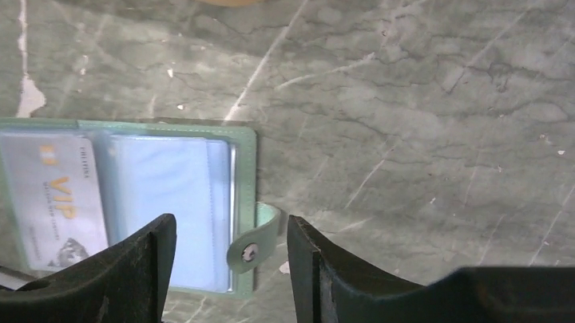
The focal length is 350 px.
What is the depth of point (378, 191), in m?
0.18
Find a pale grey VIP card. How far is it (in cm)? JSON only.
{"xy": [48, 155], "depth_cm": 19.2}
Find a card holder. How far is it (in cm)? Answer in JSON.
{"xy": [156, 169], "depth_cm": 18.4}
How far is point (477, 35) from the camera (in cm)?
14.5
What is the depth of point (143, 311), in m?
0.11
